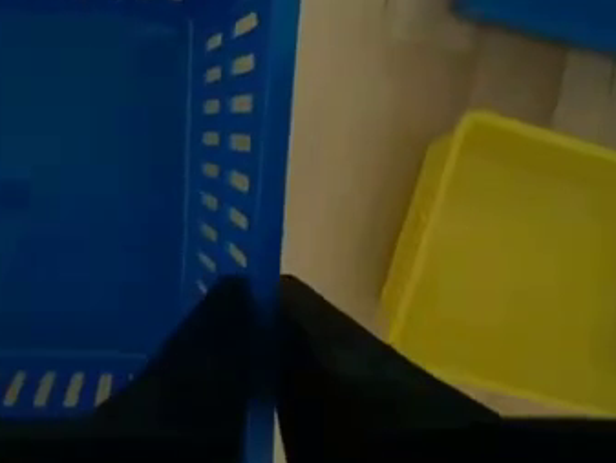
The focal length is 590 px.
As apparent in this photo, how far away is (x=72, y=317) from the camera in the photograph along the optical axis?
0.598 feet

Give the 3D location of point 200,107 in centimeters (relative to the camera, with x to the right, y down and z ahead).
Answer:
(-3.1, -3.6, 16.6)

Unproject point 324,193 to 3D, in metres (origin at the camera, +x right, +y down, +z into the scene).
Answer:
(0.007, -0.019, 0.301)

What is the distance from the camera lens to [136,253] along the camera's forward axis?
0.182m

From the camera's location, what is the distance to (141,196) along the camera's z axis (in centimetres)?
18.0

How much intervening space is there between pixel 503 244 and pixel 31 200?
0.239 metres

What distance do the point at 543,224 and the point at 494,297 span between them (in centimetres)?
4.5

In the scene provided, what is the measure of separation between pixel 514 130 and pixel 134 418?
23.4cm

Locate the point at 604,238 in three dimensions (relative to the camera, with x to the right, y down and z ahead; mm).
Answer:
(151, 3, 335)

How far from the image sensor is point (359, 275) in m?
0.313

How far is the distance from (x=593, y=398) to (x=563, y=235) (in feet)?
0.290

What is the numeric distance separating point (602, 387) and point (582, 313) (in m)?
0.039

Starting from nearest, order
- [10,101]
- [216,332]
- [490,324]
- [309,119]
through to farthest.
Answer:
[216,332] → [10,101] → [309,119] → [490,324]

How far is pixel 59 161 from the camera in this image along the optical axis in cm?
17.3

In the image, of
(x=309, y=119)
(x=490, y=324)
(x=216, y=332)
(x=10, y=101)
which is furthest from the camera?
(x=490, y=324)

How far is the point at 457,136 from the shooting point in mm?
248

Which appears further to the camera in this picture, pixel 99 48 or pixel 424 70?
pixel 424 70

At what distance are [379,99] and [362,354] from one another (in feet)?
0.781

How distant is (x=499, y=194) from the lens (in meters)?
0.320

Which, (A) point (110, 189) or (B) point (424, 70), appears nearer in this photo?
(A) point (110, 189)

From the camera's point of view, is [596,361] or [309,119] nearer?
[309,119]

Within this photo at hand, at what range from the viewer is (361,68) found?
29.5cm

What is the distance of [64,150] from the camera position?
0.566 ft
